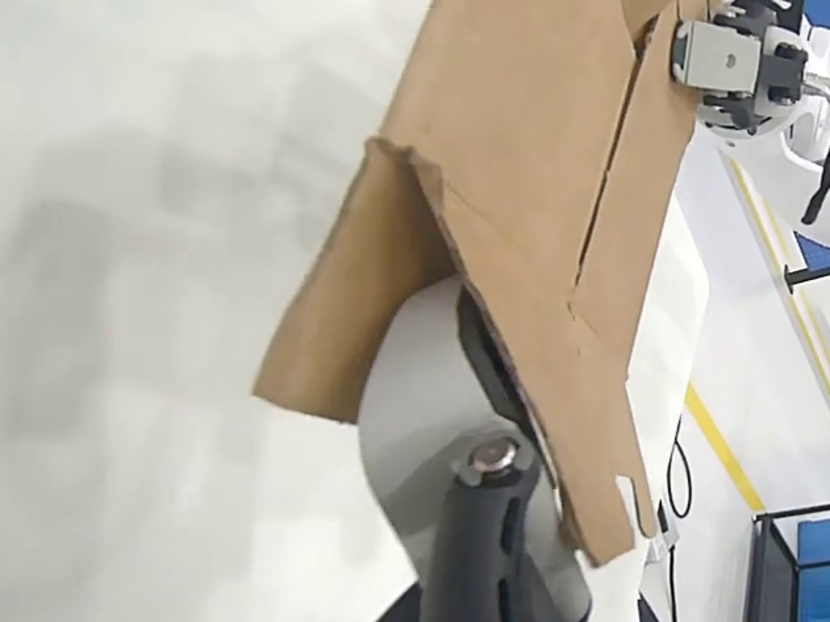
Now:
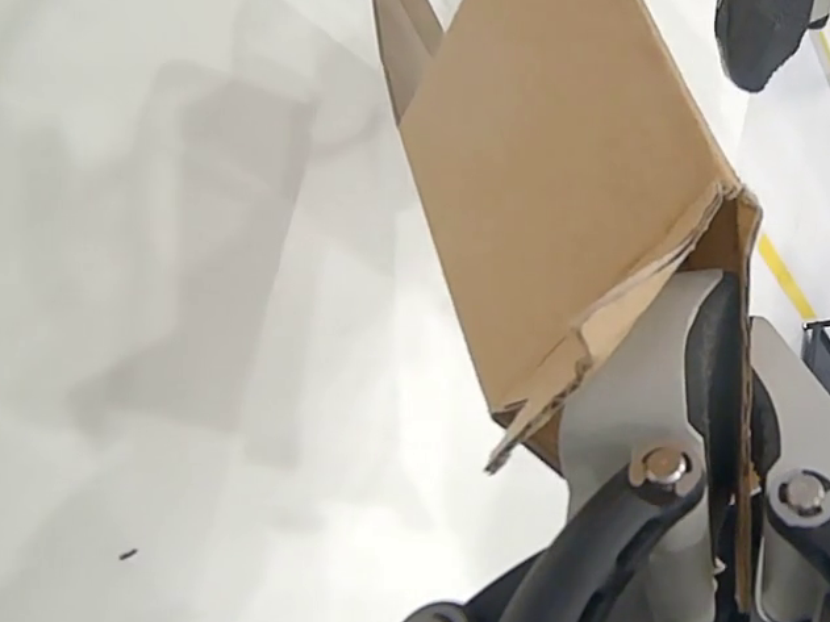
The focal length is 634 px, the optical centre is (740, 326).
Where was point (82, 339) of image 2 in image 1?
[118, 476]
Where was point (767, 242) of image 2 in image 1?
[714, 428]
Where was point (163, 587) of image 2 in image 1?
out of view
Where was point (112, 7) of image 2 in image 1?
[200, 195]
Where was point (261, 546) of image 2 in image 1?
out of view
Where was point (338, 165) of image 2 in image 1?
hidden
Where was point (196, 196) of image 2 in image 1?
[238, 357]
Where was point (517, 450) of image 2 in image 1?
hidden
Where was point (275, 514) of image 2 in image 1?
out of view
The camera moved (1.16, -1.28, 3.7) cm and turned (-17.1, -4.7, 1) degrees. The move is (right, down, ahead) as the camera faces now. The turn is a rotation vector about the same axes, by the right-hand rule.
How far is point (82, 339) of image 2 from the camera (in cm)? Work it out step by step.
Match in image 1: (118, 476)
Lens distortion: too large to triangulate
Estimated depth ≈ 17.0 cm
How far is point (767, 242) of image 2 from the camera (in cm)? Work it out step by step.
Match in image 1: (714, 428)
Lens distortion: small
Corrected for the turn = (714, 428) rotated by (17.1, 4.7, -1) degrees = (767, 237)
Disparity in y = 237 - 242 = -5 px, too small to triangulate
Estimated depth ≈ 223.5 cm
